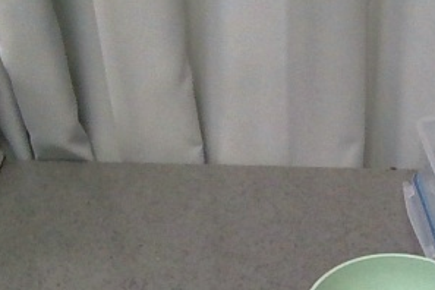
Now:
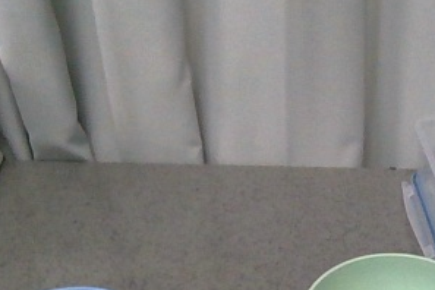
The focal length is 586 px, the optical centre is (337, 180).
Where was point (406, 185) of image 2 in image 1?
[407, 185]
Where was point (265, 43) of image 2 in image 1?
[266, 43]
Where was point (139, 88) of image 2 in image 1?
[140, 88]
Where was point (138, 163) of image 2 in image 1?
[139, 162]
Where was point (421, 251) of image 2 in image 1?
[422, 251]
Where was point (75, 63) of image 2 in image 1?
[76, 63]
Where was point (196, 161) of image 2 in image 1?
[197, 161]
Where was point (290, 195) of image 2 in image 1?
[291, 195]
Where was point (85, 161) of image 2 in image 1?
[86, 161]
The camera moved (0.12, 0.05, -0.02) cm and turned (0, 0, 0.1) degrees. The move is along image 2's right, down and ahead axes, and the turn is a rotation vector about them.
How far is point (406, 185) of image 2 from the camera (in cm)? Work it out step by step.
In image 1: (407, 185)
Lens distortion: small
Without the rotation = (407, 185) rotated by (0, 0, -0.1) degrees = (407, 185)
Parallax in x = 407 - 406 = 1 px, too small to triangulate
Depth by eye ≈ 64.0 cm
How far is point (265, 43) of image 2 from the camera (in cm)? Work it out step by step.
In image 1: (266, 43)
Lens distortion: small
Without the rotation = (266, 43) rotated by (0, 0, -0.1) degrees = (266, 43)
Parallax in x = 266 - 265 = 1 px, too small to triangulate
Depth by eye ≈ 62.2 cm
